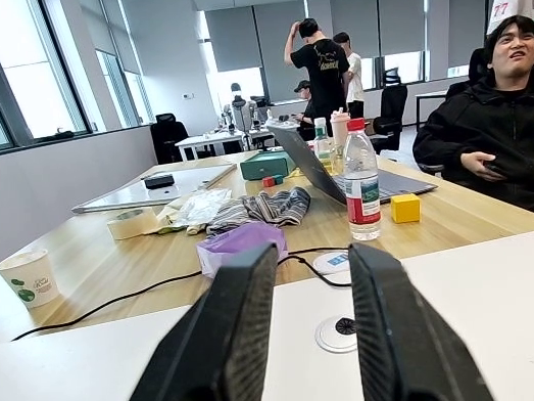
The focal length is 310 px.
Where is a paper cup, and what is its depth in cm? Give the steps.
Position in the image: (26, 272)
Endpoints: (19, 254), (34, 306)
Size in pixels = √((34 − 19)² + (306 − 254)²) = 54 px
Actual size ≈ 9.4 cm
Depth = focal length × actual size / size in pixels = 310 × 9.4 / 54 = 54.0 cm
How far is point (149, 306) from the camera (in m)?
0.49
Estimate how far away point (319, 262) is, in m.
0.53
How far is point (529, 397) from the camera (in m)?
0.26
